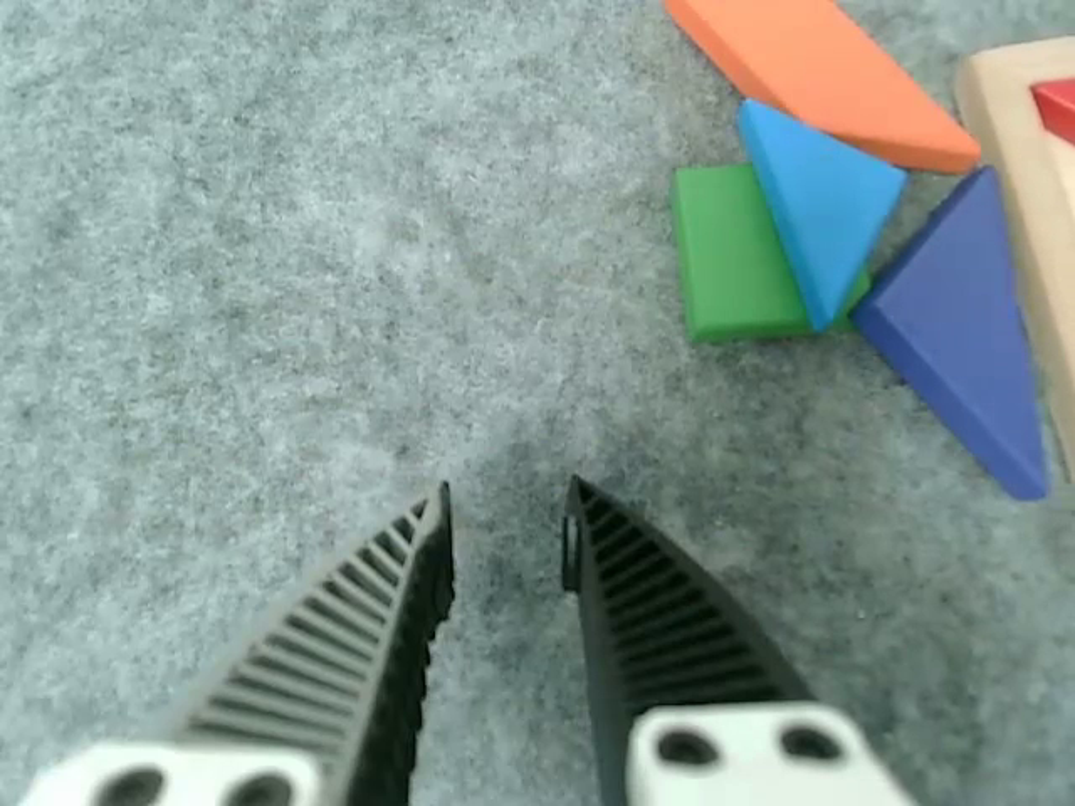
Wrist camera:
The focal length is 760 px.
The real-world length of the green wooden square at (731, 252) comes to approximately 1.3in.
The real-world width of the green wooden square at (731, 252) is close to 0.7in.
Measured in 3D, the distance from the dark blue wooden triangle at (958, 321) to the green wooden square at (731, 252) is 1.7in.
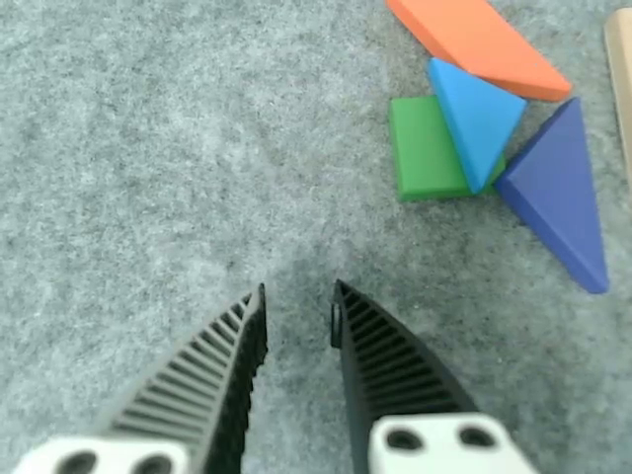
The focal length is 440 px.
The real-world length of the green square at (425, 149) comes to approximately 1.3in.
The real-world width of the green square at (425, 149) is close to 0.7in.
